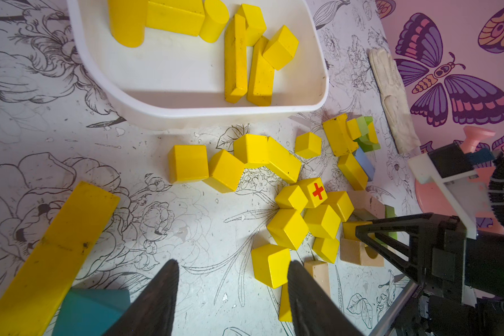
For 'the gripper does not have the red cross on its ___ side' to be inaccurate in the camera view, which word goes in the blank, left or right?
Right
In the camera image, if the gripper moves a little to the right, is it moving toward or away from the red cross?
Toward
Which vertical line of a 3x3 composition grid lies farther from the teal block seen at (x=92, y=308): right or left?
Right
Is the sign of range_to(the red cross) minus range_to(the teal block seen at (x=92, y=308)) positive or negative?
Positive
